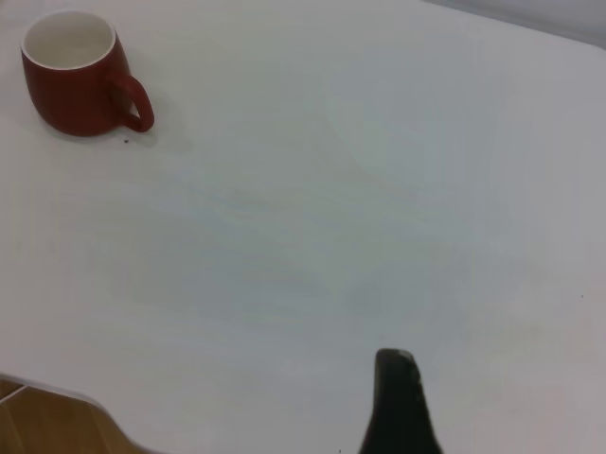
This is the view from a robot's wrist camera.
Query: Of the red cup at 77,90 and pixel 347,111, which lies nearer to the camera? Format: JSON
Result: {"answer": "red cup at 77,90"}
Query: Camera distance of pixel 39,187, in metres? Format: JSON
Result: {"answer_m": 0.535}
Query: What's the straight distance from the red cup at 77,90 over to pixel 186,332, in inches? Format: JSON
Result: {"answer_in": 9.2}
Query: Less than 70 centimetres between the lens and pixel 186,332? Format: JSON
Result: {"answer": true}
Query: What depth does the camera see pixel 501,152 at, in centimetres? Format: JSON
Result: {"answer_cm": 60.6}
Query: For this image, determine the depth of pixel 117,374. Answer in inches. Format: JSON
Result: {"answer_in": 17.9}
